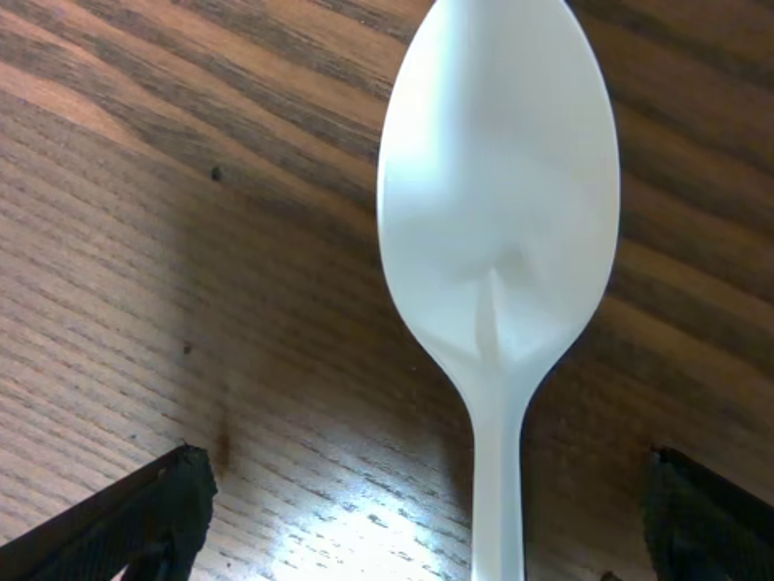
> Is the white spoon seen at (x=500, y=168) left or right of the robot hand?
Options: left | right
right
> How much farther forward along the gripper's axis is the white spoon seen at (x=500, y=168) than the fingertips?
1.4 cm.
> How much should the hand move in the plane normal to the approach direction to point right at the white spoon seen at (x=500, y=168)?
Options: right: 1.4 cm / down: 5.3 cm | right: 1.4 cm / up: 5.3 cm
right: 1.4 cm / up: 5.3 cm
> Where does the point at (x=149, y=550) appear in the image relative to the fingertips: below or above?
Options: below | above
below
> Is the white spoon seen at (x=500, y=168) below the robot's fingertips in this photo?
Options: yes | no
no
